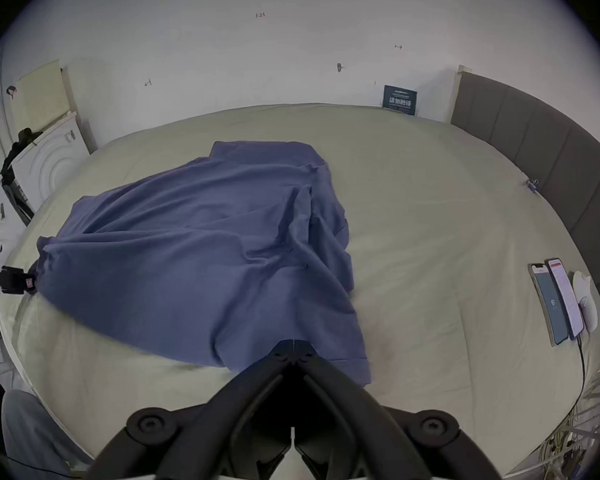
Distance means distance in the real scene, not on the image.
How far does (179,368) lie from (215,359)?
0.041 meters

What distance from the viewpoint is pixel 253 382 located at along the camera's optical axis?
0.212ft

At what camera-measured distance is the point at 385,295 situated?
18.6cm

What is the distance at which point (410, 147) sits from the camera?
1.390 feet

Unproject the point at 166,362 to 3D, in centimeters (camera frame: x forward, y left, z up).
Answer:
(14.2, 12.5, -11.3)

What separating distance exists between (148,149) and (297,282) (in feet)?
2.263

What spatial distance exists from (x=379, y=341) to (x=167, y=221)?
0.292 m

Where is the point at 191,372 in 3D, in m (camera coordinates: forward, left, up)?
(0.139, 0.096, -0.115)

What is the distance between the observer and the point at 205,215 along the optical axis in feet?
0.818

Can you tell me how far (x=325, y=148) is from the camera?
0.401 m

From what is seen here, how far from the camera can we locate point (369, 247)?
8.85 inches

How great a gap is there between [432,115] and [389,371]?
1187 mm

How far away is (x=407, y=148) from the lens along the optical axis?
16.51 inches

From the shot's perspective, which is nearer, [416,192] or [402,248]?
[402,248]

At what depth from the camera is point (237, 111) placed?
752mm

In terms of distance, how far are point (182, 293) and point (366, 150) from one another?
41.7cm

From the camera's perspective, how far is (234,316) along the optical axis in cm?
16.6

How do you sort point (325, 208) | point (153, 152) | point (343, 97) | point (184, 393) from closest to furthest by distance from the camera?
1. point (184, 393)
2. point (325, 208)
3. point (153, 152)
4. point (343, 97)

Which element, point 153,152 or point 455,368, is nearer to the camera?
point 455,368

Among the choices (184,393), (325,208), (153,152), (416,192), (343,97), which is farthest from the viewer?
(343,97)

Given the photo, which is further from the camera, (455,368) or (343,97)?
(343,97)

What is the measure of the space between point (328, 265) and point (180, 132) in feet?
2.435

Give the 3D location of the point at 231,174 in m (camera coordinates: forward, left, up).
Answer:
(0.297, 0.105, 0.102)
